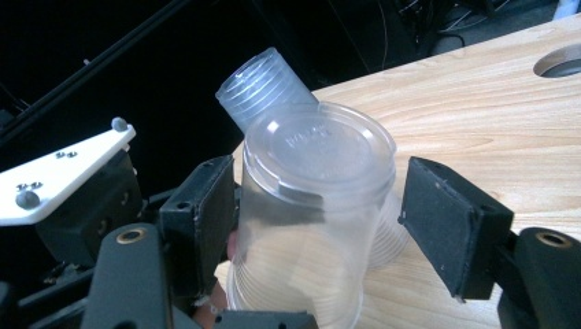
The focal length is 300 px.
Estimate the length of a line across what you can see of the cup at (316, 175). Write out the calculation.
Physical span ≈ 8.2 cm
Edges: (298, 309), (327, 103)
Span in the image = √((327 − 298)² + (309 − 103)²) = 208 px
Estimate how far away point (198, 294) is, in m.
0.072
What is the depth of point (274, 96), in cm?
17.9
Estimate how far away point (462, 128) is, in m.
0.302
